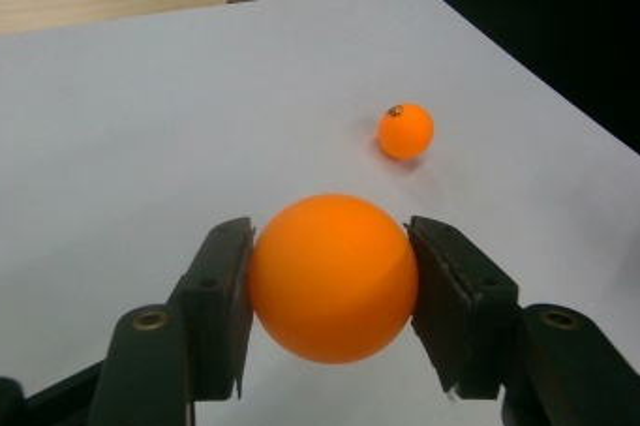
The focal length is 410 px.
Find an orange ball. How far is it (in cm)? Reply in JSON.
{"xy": [333, 267], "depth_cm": 7.3}
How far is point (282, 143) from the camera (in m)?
0.28
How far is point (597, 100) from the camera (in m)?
0.74
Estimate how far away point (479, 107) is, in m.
0.39
